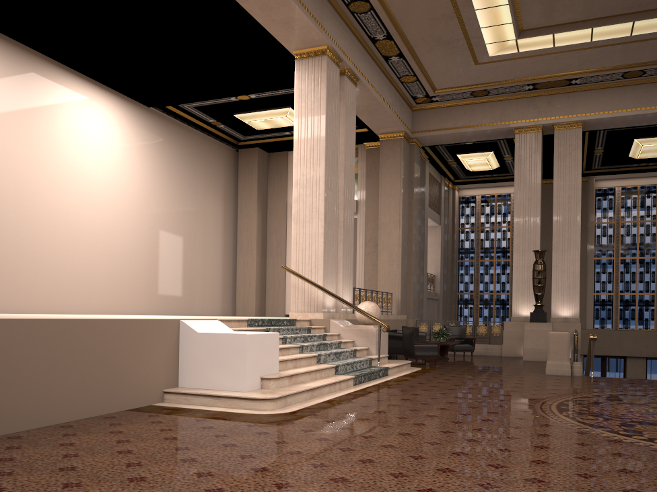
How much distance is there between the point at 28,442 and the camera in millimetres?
4499

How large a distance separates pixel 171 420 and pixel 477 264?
2009cm

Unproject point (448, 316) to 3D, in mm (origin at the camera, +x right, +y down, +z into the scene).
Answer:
(4754, 2777, 23312)

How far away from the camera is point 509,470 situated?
3901mm

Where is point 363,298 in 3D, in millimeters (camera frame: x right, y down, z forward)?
(869, 1298, 14533)

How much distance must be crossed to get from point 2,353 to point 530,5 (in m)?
11.9

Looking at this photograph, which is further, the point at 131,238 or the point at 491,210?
the point at 491,210

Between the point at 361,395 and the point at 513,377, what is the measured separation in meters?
3.97

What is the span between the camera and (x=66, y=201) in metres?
13.1

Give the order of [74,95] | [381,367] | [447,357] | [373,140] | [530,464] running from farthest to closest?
[373,140] > [447,357] > [74,95] > [381,367] > [530,464]

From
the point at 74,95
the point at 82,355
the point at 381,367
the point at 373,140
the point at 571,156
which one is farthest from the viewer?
the point at 373,140

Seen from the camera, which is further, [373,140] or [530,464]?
[373,140]

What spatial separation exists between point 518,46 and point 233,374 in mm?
11121

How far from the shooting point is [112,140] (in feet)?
47.6

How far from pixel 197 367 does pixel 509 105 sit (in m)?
13.2

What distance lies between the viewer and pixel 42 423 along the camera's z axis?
5.13 metres

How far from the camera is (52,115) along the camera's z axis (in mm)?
12906

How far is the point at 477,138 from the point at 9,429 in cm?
1568

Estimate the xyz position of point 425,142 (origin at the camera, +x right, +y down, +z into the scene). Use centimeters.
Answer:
(293, -311, 1850)

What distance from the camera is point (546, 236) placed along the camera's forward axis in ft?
74.4

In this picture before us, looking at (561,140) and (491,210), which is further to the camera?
(491,210)

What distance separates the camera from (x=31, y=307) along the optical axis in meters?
12.0

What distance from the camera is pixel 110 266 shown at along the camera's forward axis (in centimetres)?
1416
